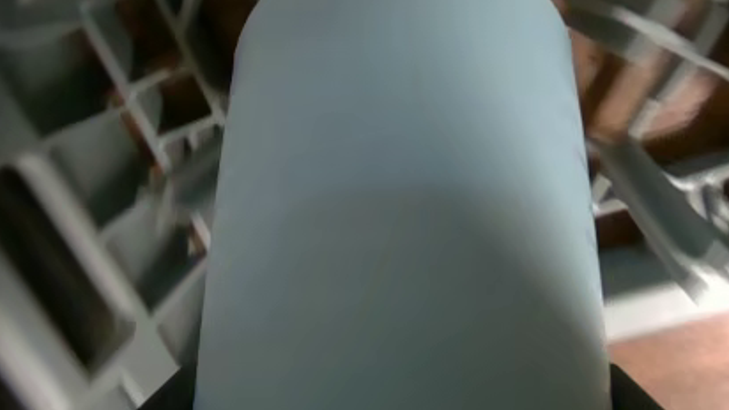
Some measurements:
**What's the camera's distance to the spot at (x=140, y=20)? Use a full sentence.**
Along the camera's viewing axis, the spot at (x=140, y=20) is 0.199 m out.

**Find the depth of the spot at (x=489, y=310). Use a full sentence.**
Seen from the camera, the spot at (x=489, y=310) lies at a depth of 0.063 m.

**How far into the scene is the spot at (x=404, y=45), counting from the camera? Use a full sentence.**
Along the camera's viewing axis, the spot at (x=404, y=45) is 0.073 m out.

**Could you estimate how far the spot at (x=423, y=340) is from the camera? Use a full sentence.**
In camera coordinates, the spot at (x=423, y=340) has a depth of 0.061 m.

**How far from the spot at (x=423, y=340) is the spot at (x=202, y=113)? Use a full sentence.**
The estimated distance from the spot at (x=423, y=340) to the spot at (x=202, y=113) is 0.169 m.

